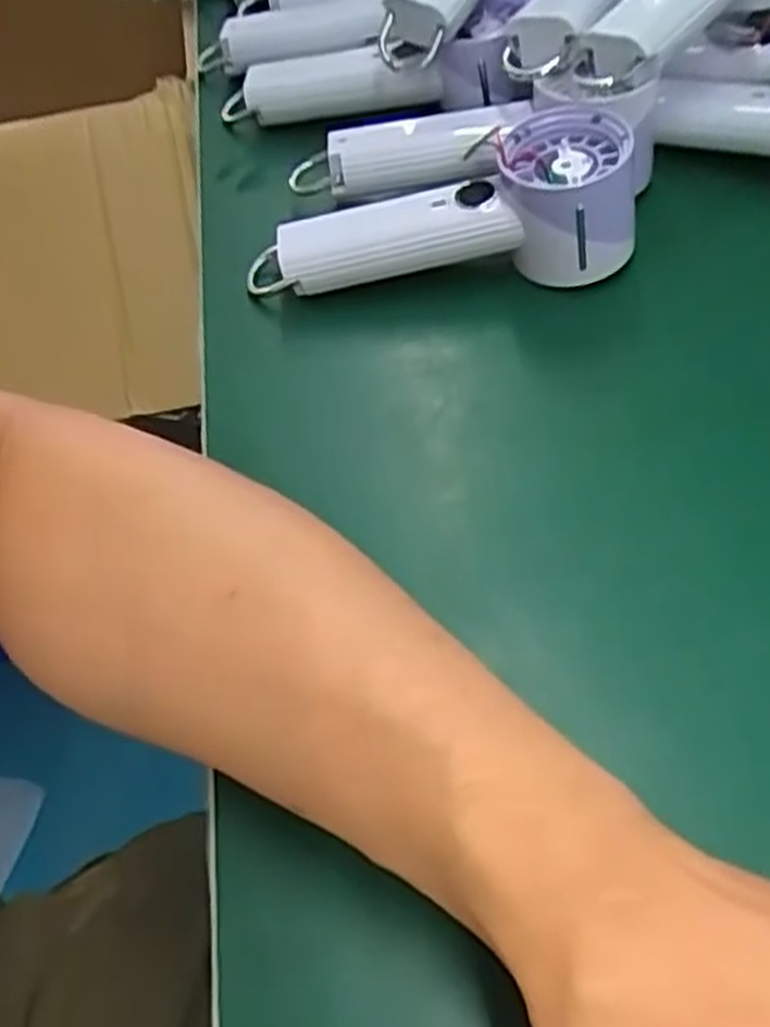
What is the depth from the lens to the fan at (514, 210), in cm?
42.1
